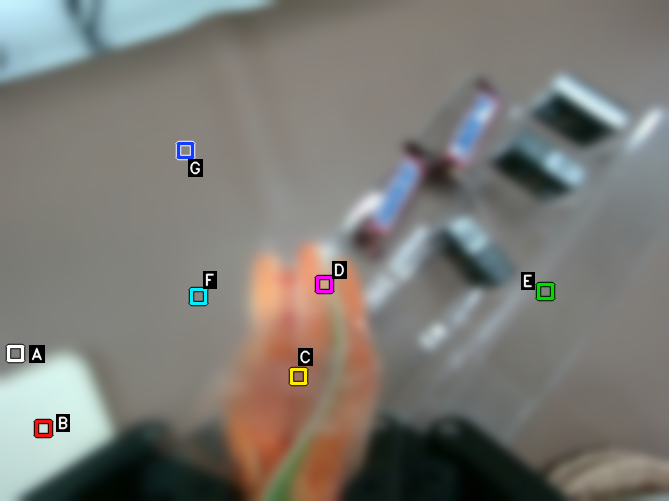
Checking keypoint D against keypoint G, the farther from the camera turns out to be keypoint G.
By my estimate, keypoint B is 47.9 cm from the camera.
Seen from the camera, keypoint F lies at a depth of 49.6 cm.
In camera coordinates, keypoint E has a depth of 49.9 cm.
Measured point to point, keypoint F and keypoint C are 41.8 cm apart.
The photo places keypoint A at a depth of 48.8 cm.
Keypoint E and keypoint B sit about 63.4 cm from each other.
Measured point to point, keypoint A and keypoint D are 52.8 cm apart.
